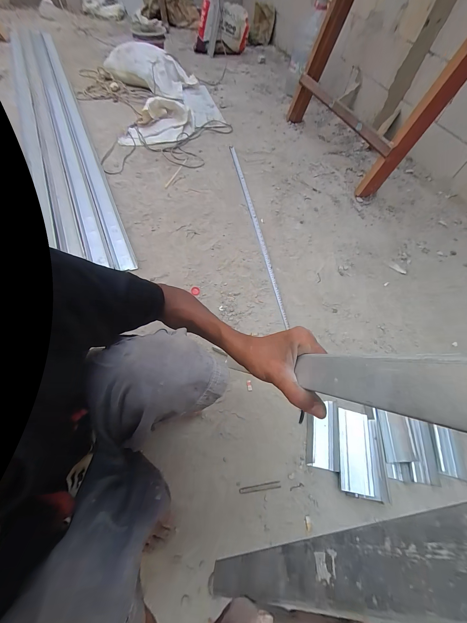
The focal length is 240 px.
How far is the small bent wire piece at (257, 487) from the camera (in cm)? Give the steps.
Edge pixels: (238, 491), (280, 484)
Real size: about 10.6 cm
Size in pixels = sqrt((280 - 238)^2 + (491 - 484)^2) = 43 px
Depth = focal length * real size / size in pixels = 240 * 10.6 / 43 = 59.2 cm
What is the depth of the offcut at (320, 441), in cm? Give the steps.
Edge pixels: (326, 401), (328, 471)
Real size: about 19.5 cm
Size in pixels = sqrt((328 - 326)^2 + (471 - 401)^2) = 70 px
Depth = focal length * real size / size in pixels = 240 * 19.5 / 70 = 66.9 cm
